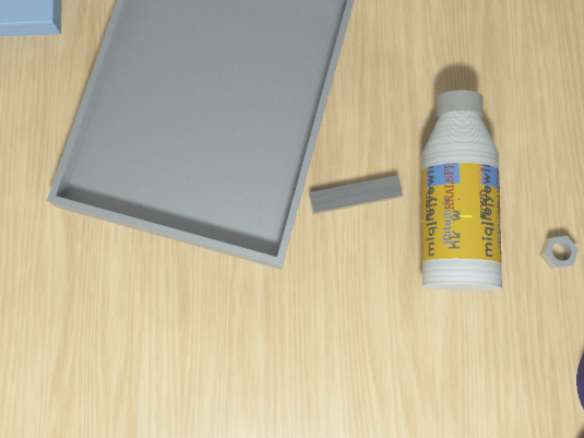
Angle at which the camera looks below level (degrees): 80 degrees
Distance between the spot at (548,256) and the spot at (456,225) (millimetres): 78 mm
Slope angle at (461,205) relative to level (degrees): 14 degrees
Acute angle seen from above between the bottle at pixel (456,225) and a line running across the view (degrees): 88 degrees
